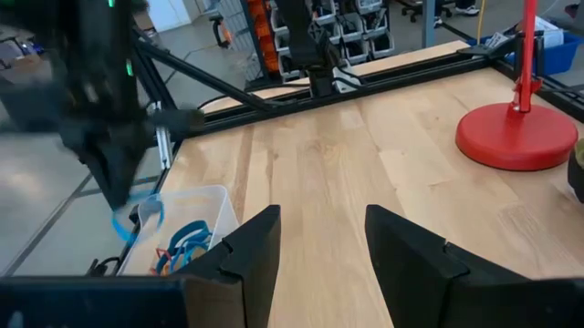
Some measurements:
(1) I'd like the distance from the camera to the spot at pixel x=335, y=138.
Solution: 56.8 centimetres
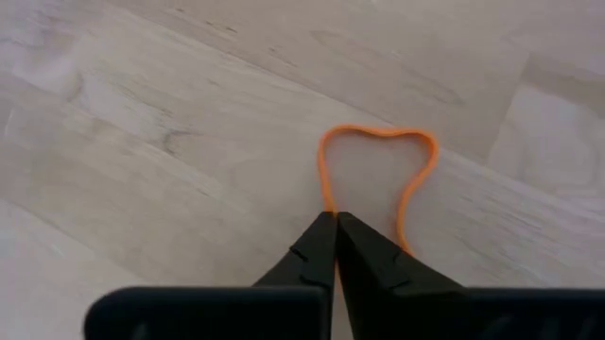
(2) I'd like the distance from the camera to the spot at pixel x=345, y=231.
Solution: 8.7 centimetres
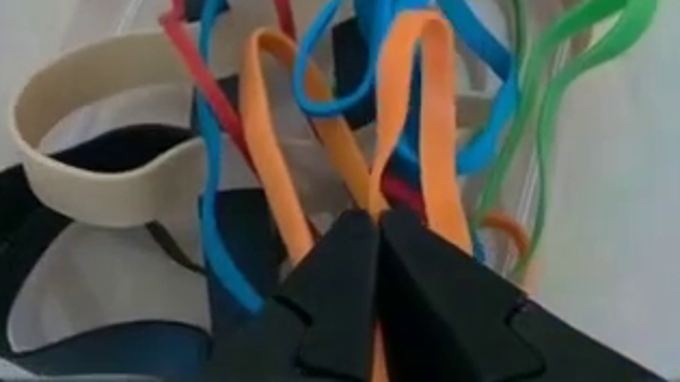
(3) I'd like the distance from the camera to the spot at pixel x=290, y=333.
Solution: 6.8 centimetres
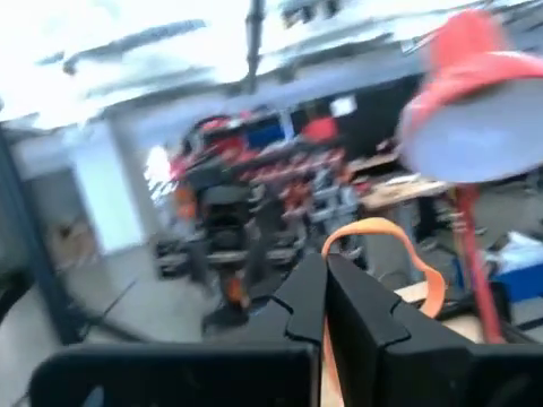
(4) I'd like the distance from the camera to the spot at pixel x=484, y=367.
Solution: 3.4 centimetres
